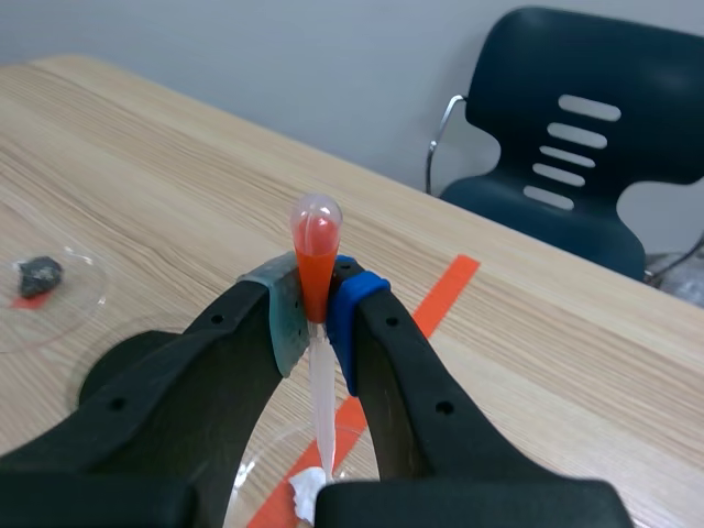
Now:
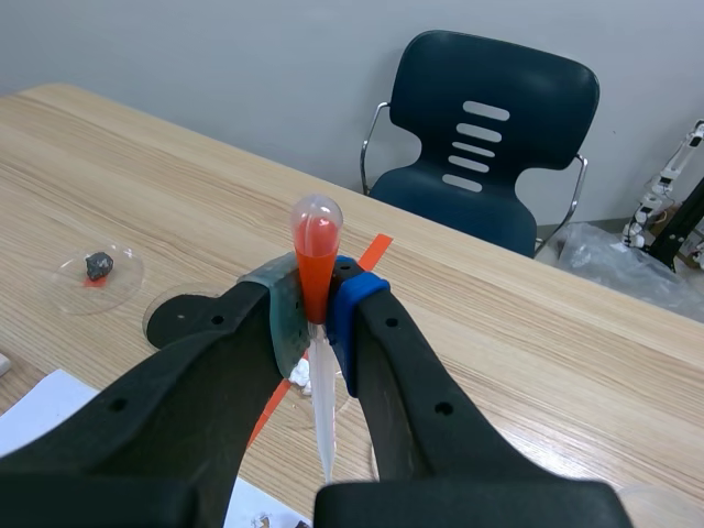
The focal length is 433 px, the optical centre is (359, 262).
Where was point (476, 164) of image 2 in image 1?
[569, 175]
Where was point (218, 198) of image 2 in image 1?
[234, 191]
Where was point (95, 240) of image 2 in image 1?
[52, 238]
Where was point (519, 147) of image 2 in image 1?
[629, 156]
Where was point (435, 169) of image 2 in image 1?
[515, 180]
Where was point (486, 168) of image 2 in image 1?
[582, 181]
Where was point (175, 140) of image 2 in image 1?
[194, 118]
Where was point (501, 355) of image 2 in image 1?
[685, 491]
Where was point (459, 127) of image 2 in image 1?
[551, 127]
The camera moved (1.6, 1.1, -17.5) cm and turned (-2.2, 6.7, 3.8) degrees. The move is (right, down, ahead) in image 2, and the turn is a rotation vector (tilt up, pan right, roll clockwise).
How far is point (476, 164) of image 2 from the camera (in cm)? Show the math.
Match in image 1: (569, 175)
Lens distortion: small
With the camera's turn undone = (569, 175) rotated by (2.2, -6.7, -3.8) degrees = (505, 150)
Shift in x = 505 - 476 = 29 px
Pixels from centre = 505 - 359 = 146 px
Depth = (focal length × move right - pixels from centre × move ahead) / shift = (433 × 1.6 - 146 × (-17.5)) / 29 = (692.8 - (-2555)) / 29 = 3247.8 / 29 = 112.0 cm
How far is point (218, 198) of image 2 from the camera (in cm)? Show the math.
Match in image 1: (234, 191)
Lens distortion: small
With the camera's turn undone = (234, 191) rotated by (2.2, -6.7, -3.8) degrees = (171, 181)
Shift in x = 171 - 218 = -47 px
Pixels from centre = 171 - 359 = -188 px
Depth = (focal length × move right - pixels from centre × move ahead) / shift = (433 × 1.6 - (-188) × (-17.5)) / (-47) = (692.8 - 3290) / (-47) = -2597.2 / (-47) = 55.3 cm
